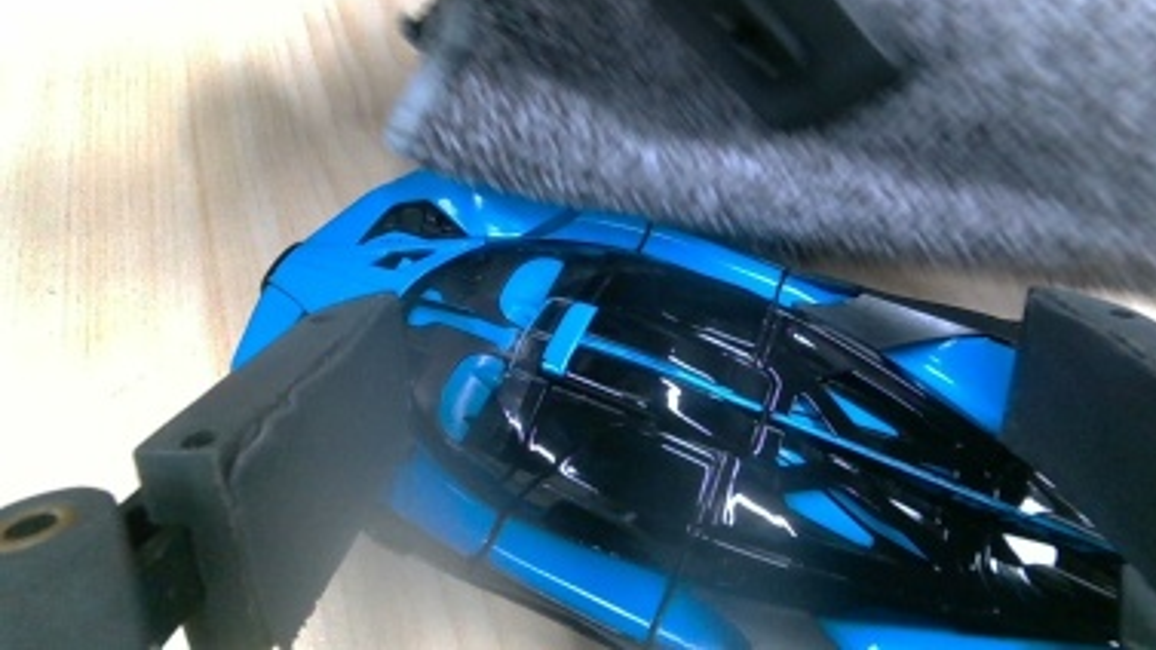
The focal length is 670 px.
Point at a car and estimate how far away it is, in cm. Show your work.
Position in the image: (709, 470)
Edges: (250, 326), (1121, 569)
Span in pixels = √((1121 - 250)² + (569 - 326)²) = 904 px
Actual span ≈ 12.0 cm
Distance = focal length × actual span / span in pixels = 670 × 12.0 / 904 = 8.9 cm
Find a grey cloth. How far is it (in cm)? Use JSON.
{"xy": [1034, 167], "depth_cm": 10.3}
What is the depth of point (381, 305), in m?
0.079
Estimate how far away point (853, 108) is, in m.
0.105
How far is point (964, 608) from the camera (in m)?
0.079
